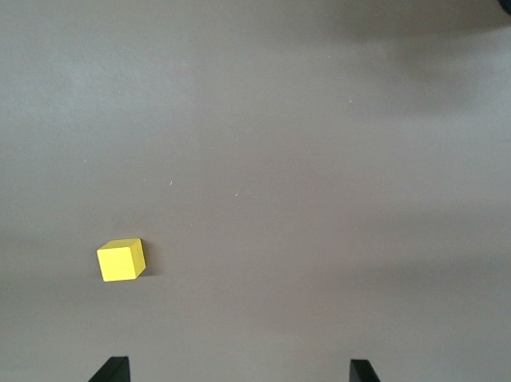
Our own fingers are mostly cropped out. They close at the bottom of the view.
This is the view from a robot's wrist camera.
Input: Does the small bright yellow cube at pixel (121, 256) lie closer than 260 mm to the tips of the claw?
Output: No
